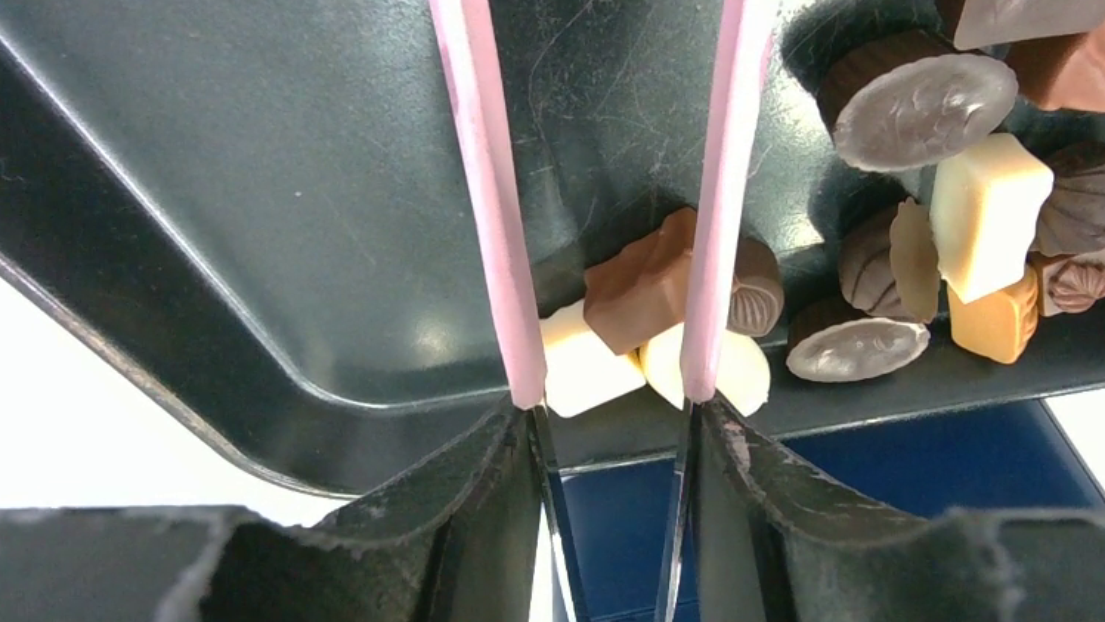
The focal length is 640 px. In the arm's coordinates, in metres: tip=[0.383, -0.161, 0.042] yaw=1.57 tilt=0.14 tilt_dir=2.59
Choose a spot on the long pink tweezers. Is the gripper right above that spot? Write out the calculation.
Long pink tweezers: at (501, 229)
Going straight down, the gripper lands at: (612, 352)
Offset right in the picture ≈ -0.017 m
Offset up in the picture ≈ 0.059 m
Picture right, in the arm's axes = (cos(yaw), sin(yaw)) = (cos(1.57), sin(1.57)) = (0.001, 1.000)
Picture up, in the arm's axes = (-sin(yaw), cos(yaw)) = (-1.000, 0.001)
Move = offset right × picture right + offset up × picture up = -0.017 × (0.001, 1.000) + 0.059 × (-1.000, 0.001) = (-0.059, -0.017) m
New position = tip + move = (0.383, -0.161) + (-0.059, -0.017) = (0.324, -0.178) m
Length of the move = √((-0.059)² + (-0.017)²) = 0.061 m
Lined up (within 0.02 m)? 0.061 ≥ 0.02, so no
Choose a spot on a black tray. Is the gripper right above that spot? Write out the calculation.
Black tray: at (232, 225)
Going straight down, the gripper lands at: (612, 352)
Offset right in the picture ≈ -0.085 m
Offset up in the picture ≈ 0.030 m
Picture right, in the arm's axes = (cos(yaw), sin(yaw)) = (cos(1.57), sin(1.57)) = (0.001, 1.000)
Picture up, in the arm's axes = (-sin(yaw), cos(yaw)) = (-1.000, 0.001)
Move = offset right × picture right + offset up × picture up = -0.085 × (0.001, 1.000) + 0.030 × (-1.000, 0.001) = (-0.030, -0.085) m
New position = tip + move = (0.383, -0.161) + (-0.030, -0.085) = (0.353, -0.246) m
Length of the move = √((-0.030)² + (-0.085)²) = 0.090 m
Lined up (within 0.02 m)? 0.090 ≥ 0.02, so no
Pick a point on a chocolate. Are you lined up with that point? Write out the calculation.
Chocolate: at (915, 99)
Going straight down, the gripper lands at: (612, 352)
Offset right in the picture ≈ 0.058 m
Offset up in the picture ≈ 0.062 m
Picture right, in the arm's axes = (cos(yaw), sin(yaw)) = (cos(1.57), sin(1.57)) = (0.001, 1.000)
Picture up, in the arm's axes = (-sin(yaw), cos(yaw)) = (-1.000, 0.001)
Move = offset right × picture right + offset up × picture up = 0.058 × (0.001, 1.000) + 0.062 × (-1.000, 0.001) = (-0.062, 0.058) m
New position = tip + move = (0.383, -0.161) + (-0.062, 0.058) = (0.321, -0.103) m
Length of the move = √((-0.062)² + 0.058²) = 0.085 m
Lined up (within 0.02 m)? 0.085 ≥ 0.02, so no
